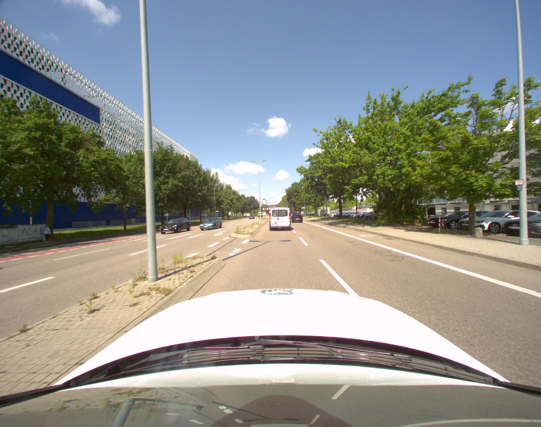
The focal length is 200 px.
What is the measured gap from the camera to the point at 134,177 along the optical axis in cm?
2898

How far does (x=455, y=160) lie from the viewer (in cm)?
982

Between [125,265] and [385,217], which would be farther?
[385,217]

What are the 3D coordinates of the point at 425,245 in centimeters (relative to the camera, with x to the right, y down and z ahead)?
(663, 146, 889)

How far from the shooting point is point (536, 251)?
254 inches

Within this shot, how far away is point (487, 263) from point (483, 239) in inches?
171

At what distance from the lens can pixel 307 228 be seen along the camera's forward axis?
18913 millimetres

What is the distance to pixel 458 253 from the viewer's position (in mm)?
7270

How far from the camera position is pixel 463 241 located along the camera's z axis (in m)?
8.84

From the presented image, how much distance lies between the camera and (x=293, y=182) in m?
76.0

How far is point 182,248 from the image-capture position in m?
9.73

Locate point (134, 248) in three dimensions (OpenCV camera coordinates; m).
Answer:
(-7.58, 1.94, 10.95)

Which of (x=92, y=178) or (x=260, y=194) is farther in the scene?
(x=260, y=194)

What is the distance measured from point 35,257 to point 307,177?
2752 centimetres

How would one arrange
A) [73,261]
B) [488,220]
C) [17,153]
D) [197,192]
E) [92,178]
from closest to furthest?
[73,261], [488,220], [17,153], [92,178], [197,192]

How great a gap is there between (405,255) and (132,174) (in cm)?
3377

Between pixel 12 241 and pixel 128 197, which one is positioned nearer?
pixel 12 241

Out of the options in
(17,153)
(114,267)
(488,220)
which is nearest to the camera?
(114,267)

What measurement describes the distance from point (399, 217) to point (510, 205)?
22658 millimetres

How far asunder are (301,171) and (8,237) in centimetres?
3136

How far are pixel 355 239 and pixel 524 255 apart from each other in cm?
593

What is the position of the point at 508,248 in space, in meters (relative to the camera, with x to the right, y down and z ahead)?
(8.17, 1.23, 7.05)

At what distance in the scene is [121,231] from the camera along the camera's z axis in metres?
28.9
